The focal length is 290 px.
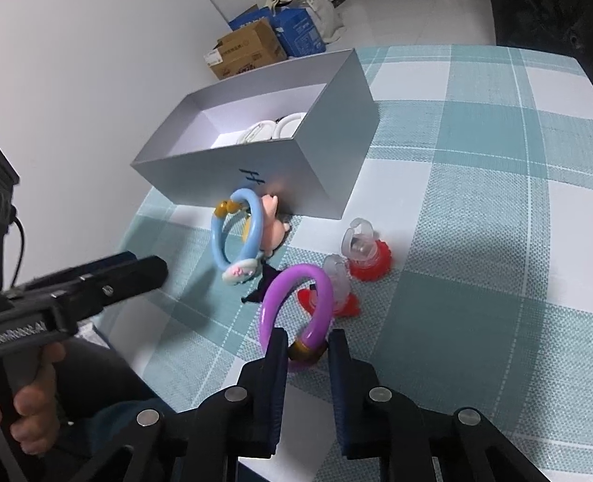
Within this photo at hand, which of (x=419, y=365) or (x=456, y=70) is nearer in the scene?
(x=419, y=365)

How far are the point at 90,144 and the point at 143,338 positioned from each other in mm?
945

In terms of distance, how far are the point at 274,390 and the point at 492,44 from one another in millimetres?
1427

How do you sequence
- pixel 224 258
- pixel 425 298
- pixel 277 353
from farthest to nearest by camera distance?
pixel 224 258 > pixel 425 298 > pixel 277 353

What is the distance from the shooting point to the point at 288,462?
10.8cm

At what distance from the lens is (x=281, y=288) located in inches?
5.66

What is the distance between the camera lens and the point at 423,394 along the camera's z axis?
10.1 cm

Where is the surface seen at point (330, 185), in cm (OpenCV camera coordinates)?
(1.8, -3.0, 15.3)

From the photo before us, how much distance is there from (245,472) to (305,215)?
266 mm

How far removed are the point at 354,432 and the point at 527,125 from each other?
20.5cm

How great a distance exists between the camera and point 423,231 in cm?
14.1

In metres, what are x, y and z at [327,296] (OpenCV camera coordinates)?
(0.012, 0.023, 0.116)

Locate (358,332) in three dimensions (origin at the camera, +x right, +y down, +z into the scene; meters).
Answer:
(0.029, 0.042, 0.129)

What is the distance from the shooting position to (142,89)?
0.89m

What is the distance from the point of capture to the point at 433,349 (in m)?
0.11

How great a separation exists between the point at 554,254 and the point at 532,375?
0.193 feet

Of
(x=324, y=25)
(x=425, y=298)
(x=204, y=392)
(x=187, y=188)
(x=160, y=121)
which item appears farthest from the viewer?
(x=324, y=25)

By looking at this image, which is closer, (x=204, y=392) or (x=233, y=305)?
(x=204, y=392)

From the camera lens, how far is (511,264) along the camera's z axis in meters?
0.11

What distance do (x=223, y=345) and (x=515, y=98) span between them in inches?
10.59

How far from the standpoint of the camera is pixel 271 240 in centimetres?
17.0

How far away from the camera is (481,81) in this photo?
177 mm

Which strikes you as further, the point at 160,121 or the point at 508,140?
the point at 160,121
